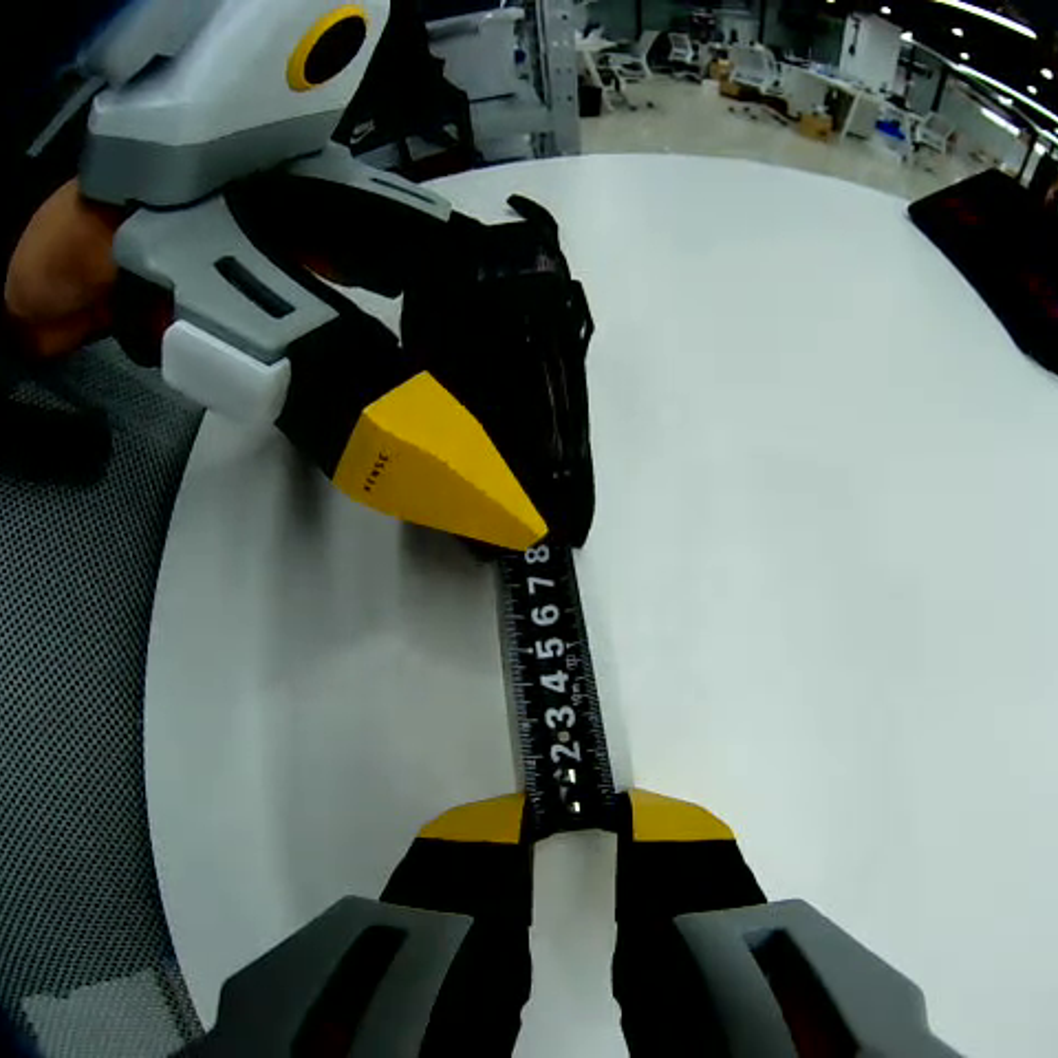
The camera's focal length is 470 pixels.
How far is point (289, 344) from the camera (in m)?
0.08
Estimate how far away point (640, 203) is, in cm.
24.8
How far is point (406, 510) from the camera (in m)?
0.10
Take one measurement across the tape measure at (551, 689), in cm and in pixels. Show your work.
True size ≈ 2.2 cm
Endpoints: (511, 696), (594, 683)
Size in pixels = √((594 - 511)² + (696 - 683)²) = 84 px
